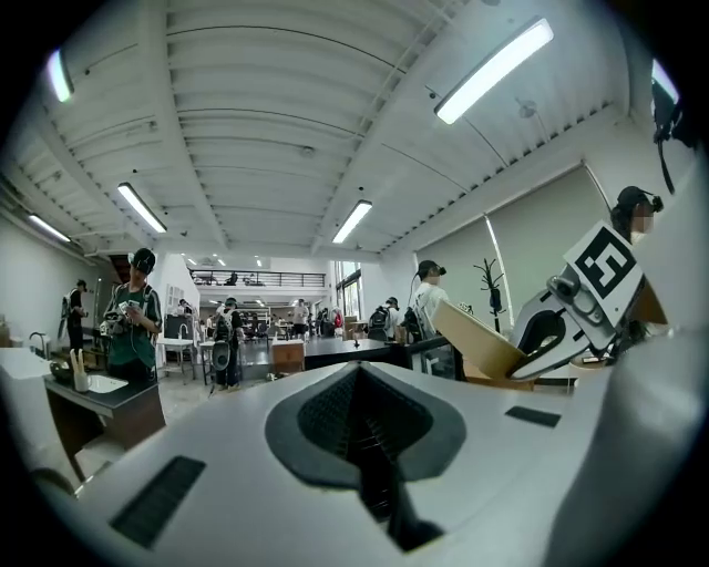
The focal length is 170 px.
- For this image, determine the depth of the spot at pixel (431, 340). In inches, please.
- 24.5in
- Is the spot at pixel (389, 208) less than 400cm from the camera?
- yes
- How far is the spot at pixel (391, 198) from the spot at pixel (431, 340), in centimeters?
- 224.0cm
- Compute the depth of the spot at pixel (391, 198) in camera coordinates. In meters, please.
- 2.298m
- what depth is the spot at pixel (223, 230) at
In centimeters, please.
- 245.8cm
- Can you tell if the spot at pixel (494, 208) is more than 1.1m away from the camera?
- yes
